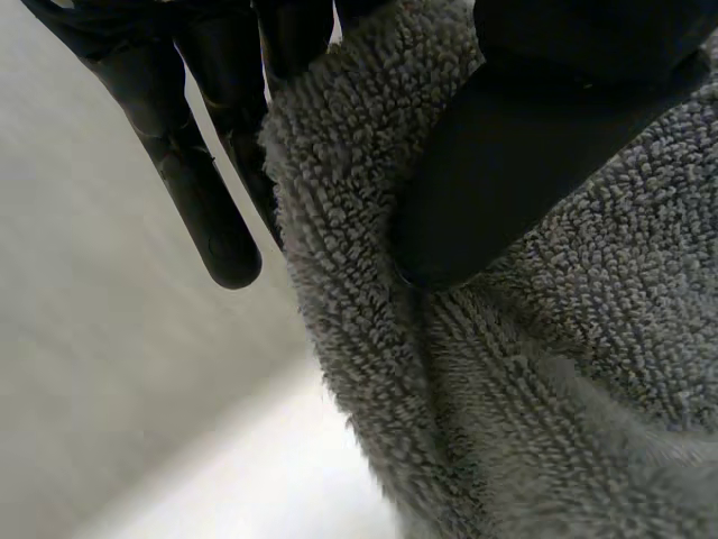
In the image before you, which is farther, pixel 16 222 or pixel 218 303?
pixel 218 303

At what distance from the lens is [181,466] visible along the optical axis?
543 millimetres

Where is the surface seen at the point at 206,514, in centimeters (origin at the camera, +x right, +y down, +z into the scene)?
(-15.2, 24.0, 43.4)

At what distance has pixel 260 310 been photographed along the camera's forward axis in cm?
63.0

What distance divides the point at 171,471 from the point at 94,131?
425 mm

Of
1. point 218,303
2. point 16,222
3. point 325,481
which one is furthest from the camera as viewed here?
point 218,303

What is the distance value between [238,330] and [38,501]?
0.295 m

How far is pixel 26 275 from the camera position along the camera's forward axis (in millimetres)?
496

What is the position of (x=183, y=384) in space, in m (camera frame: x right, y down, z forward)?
(-0.234, 0.148, 0.581)

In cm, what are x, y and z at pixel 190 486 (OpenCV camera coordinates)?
(-19.2, 24.1, 49.3)

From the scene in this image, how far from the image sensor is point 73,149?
0.515m

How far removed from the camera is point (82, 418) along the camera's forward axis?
525 mm

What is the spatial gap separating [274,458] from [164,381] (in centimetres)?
20.2

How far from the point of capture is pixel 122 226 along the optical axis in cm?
54.2

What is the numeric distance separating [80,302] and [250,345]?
0.217 metres

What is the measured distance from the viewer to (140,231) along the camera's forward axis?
55.2cm

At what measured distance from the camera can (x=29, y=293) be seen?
0.498m

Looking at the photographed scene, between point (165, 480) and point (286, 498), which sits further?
point (165, 480)

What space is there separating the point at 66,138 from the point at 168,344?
0.274m

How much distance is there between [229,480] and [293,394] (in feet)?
0.431

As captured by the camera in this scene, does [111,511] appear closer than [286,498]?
No

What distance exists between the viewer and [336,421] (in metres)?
0.474

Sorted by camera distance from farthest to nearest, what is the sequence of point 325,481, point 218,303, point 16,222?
1. point 218,303
2. point 16,222
3. point 325,481
